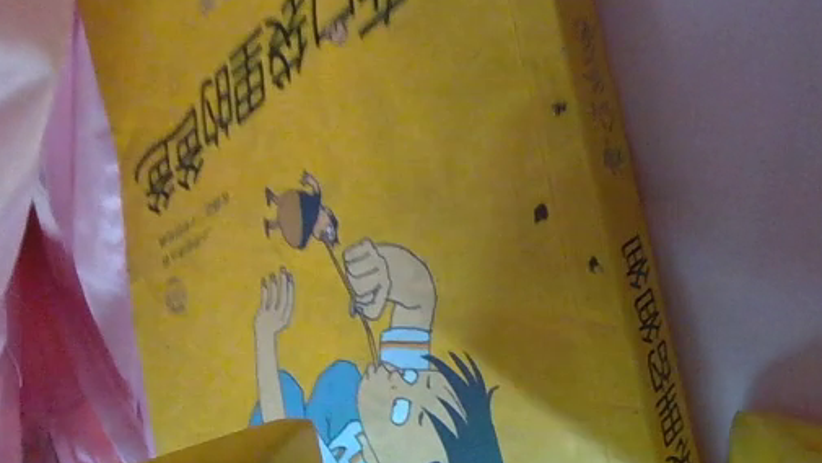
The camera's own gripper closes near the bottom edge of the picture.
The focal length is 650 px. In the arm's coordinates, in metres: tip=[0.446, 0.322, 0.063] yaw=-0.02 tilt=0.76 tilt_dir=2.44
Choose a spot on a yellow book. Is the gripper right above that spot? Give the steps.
Yellow book: pixel (393, 139)
Going straight down, the gripper lands at: (540, 438)
Offset right in the picture ≈ -0.028 m
Offset up in the picture ≈ 0.046 m
Picture right, in the arm's axes = (cos(yaw), sin(yaw)) = (cos(-0.02), sin(-0.02)) = (1.000, -0.020)
Picture up, in the arm's axes = (-sin(yaw), cos(yaw)) = (0.020, 1.000)
Move = offset right · picture right + offset up · picture up = -0.028 · (1.000, -0.020) + 0.046 · (0.020, 1.000) = (-0.027, 0.047) m
New position = tip + move = (0.446, 0.322) + (-0.027, 0.047) = (0.419, 0.369) m
Distance to move = √((-0.027)² + 0.047²) = 0.054 m
Lined up (within 0.02 m)? 0.054 ≥ 0.02, so no
